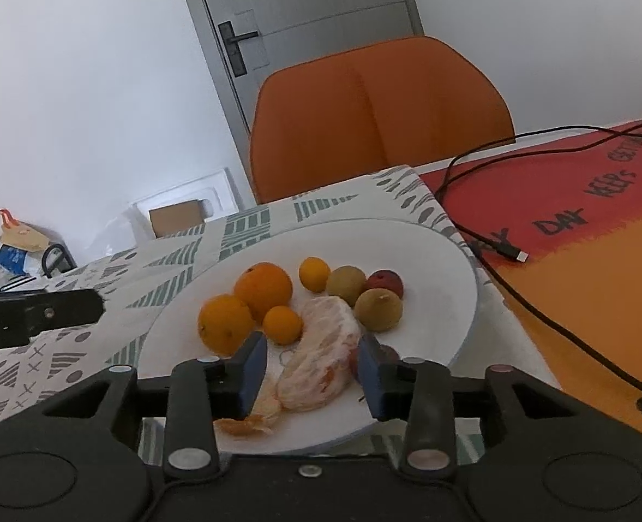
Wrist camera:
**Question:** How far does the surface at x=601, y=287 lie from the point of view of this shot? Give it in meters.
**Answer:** Maybe 0.22 m.

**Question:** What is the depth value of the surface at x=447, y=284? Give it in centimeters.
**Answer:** The camera is 22 cm from the surface at x=447, y=284.

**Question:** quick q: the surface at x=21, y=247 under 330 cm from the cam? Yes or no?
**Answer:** Yes.

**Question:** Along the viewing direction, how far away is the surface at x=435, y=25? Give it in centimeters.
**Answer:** It's roughly 132 cm from the lens.

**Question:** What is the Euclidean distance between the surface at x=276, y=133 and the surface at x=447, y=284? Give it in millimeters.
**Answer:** Around 533 mm.

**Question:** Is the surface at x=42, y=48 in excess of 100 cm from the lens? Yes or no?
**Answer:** Yes.

